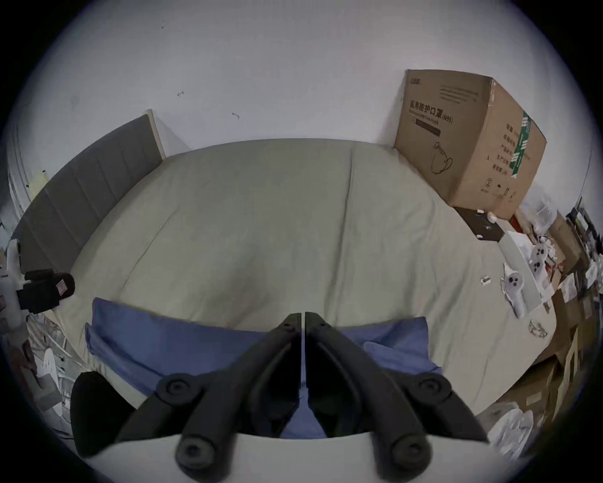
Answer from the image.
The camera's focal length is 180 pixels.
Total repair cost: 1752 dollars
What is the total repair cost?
1752 dollars
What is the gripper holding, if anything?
The gripper does not appear to be holding anything.
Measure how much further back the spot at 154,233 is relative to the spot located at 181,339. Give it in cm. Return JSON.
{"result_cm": 17.9}
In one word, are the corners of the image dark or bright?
Dark
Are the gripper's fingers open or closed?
The gripper's fingers are closed or very nearly closed.
